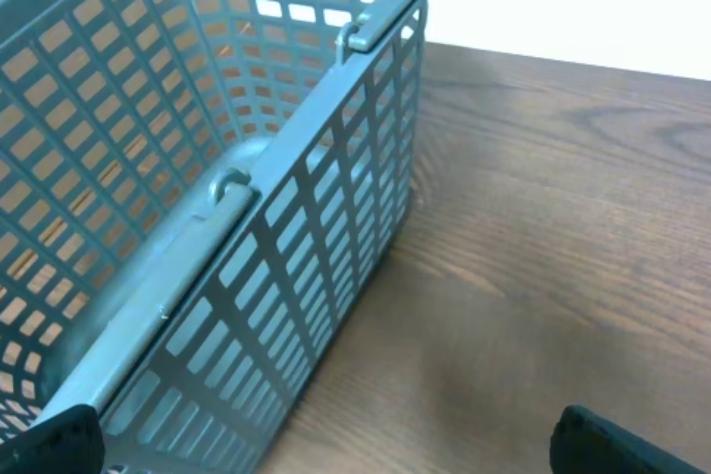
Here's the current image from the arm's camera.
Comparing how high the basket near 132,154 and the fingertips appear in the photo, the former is higher.
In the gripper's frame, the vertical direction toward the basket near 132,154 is down.
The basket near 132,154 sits 43 cm from the gripper's fingertips.
